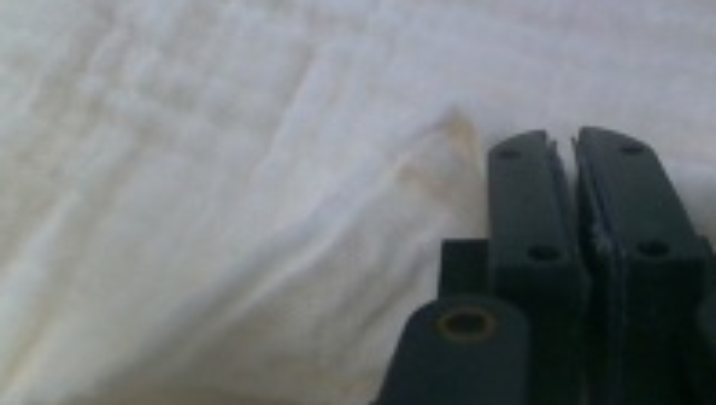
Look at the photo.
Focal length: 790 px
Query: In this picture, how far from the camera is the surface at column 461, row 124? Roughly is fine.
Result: Estimated at 12 cm.
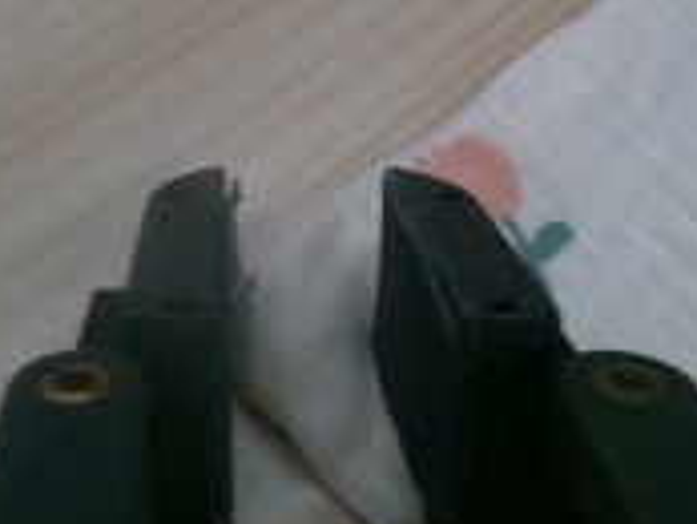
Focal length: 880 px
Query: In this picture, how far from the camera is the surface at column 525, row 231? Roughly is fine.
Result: Estimated at 13 cm.
